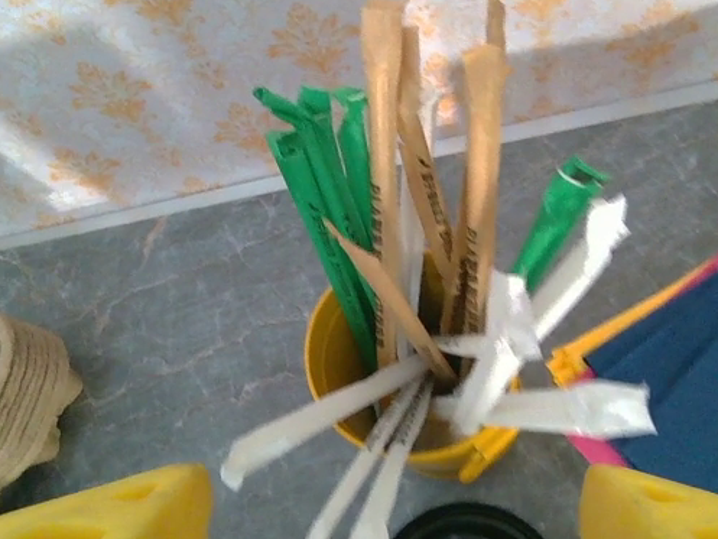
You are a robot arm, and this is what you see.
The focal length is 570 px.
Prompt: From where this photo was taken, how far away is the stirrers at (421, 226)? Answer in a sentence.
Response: Its depth is about 230 millimetres.

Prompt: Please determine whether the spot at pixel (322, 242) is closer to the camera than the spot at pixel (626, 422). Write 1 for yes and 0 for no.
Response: 0

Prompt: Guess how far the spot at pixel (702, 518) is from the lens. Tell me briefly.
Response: Roughly 68 millimetres from the viewpoint.

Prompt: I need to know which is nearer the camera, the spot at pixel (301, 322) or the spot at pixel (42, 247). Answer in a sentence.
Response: Pretty sure it's the spot at pixel (301, 322).

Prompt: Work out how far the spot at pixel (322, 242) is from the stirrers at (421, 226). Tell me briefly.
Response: Roughly 40 millimetres.

